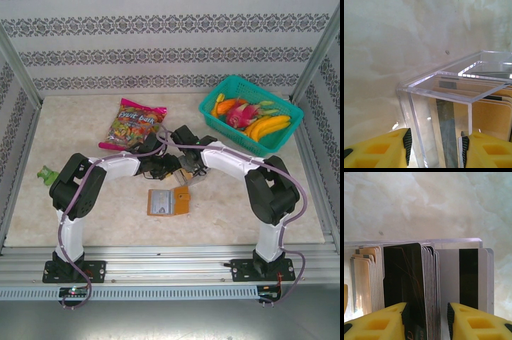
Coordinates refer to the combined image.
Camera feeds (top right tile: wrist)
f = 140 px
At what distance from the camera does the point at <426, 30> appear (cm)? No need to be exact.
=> The camera is 9 centimetres from the point at <426, 30>.
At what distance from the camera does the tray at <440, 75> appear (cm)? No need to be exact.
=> The camera is 10 centimetres from the tray at <440, 75>.
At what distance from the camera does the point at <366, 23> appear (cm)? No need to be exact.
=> The camera is 7 centimetres from the point at <366, 23>.
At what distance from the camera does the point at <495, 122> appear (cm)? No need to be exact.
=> The camera is 8 centimetres from the point at <495, 122>.
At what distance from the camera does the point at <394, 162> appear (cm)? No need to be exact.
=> The camera is 6 centimetres from the point at <394, 162>.
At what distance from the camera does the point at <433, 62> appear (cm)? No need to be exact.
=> The camera is 10 centimetres from the point at <433, 62>.
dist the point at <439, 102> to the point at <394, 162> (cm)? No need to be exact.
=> They're about 5 centimetres apart.
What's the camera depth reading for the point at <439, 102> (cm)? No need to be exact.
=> It's roughly 10 centimetres from the lens.
